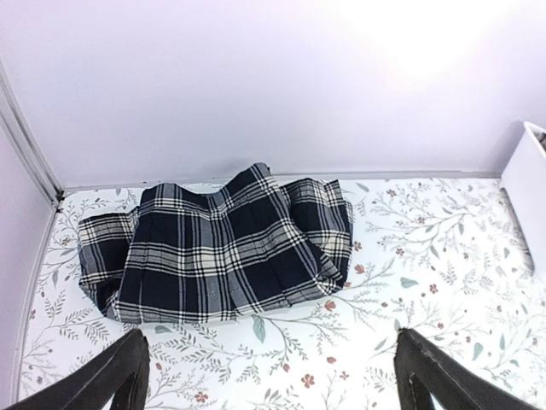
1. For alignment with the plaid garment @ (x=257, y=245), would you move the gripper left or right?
left
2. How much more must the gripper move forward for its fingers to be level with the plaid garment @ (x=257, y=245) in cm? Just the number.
23
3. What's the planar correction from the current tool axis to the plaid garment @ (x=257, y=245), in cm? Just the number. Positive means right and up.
(-2, -11)
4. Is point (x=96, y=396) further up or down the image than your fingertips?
down
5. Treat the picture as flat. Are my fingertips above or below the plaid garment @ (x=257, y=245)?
below
